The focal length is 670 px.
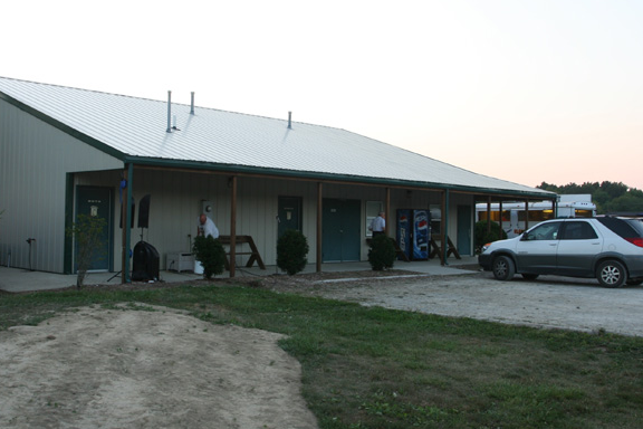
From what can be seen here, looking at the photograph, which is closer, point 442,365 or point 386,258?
point 442,365

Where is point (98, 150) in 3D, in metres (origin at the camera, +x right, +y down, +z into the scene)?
(-4.65, -1.34, 13.59)

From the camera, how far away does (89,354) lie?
6243mm

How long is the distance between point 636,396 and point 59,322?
6037 millimetres

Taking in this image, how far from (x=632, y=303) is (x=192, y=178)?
10522mm

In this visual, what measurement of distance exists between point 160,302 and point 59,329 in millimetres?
3277

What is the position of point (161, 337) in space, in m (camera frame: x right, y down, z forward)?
(-1.76, 1.35, 7.23)

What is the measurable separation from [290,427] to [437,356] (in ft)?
9.40

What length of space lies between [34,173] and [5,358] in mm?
11043

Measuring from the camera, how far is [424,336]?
861 centimetres

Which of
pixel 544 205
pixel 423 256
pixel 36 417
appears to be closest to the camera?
pixel 36 417

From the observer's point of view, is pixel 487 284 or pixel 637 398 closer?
pixel 637 398

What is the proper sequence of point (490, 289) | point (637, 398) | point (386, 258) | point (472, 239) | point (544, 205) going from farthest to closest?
1. point (544, 205)
2. point (472, 239)
3. point (386, 258)
4. point (490, 289)
5. point (637, 398)

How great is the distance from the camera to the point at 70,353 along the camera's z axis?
6.22 m

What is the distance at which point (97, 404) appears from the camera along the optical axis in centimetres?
505

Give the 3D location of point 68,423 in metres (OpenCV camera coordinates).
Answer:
(-1.80, 1.49, 4.65)

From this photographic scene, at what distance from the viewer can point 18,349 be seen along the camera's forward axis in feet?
20.4

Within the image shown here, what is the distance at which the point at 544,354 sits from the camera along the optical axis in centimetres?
774

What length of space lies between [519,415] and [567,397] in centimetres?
80

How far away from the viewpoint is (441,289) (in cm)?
1475

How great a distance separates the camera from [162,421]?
4.84 m

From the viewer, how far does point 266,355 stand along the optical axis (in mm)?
7018

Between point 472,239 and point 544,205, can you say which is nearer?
point 472,239
